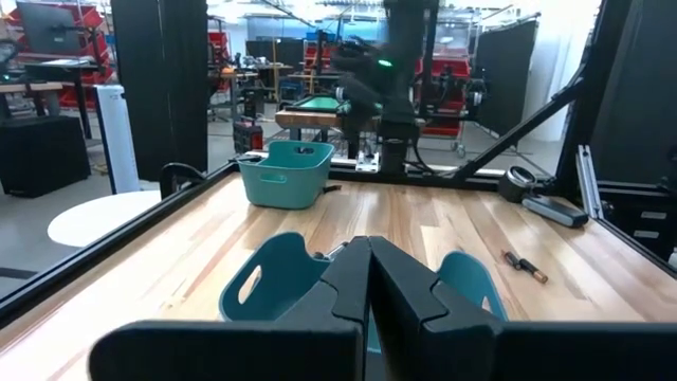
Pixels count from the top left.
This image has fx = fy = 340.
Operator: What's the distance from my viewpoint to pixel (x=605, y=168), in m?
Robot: It's roughly 0.759m from the lens.
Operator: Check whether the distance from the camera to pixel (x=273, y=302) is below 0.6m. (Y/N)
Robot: Y.
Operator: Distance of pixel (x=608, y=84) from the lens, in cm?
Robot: Depth: 68.9cm.
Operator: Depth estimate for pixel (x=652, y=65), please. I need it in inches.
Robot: Roughly 27.9in.
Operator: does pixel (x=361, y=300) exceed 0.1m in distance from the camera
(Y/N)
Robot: N.
